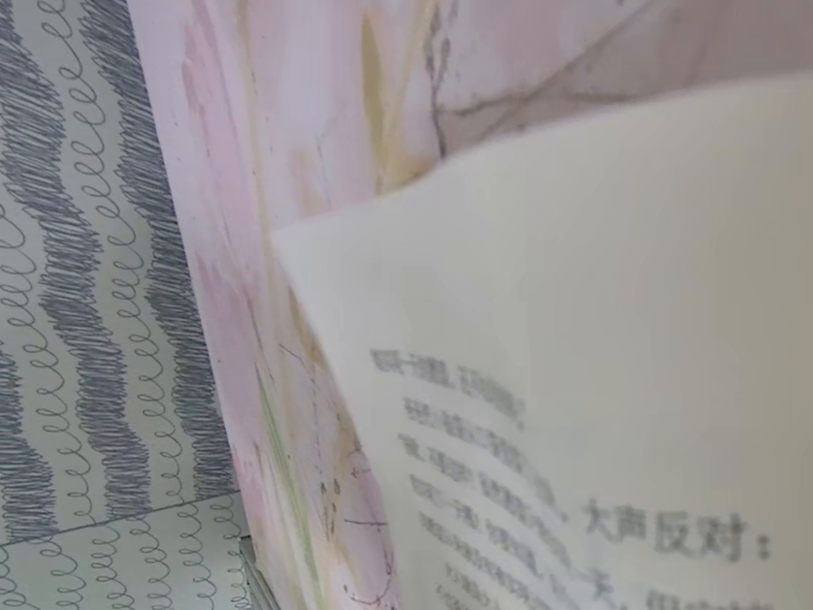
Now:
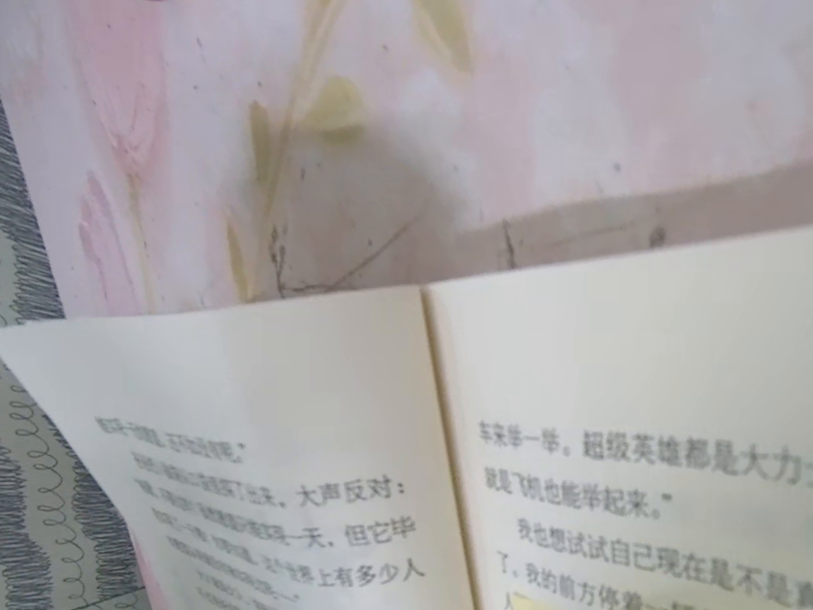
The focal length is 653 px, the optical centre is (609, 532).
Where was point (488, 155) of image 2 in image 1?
out of view
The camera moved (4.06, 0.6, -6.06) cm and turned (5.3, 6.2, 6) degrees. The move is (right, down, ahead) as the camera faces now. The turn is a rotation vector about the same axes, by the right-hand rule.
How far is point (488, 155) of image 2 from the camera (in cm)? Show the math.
Same point in image 1: out of view, so can't triangulate
Depth by eye ≈ 11.6 cm
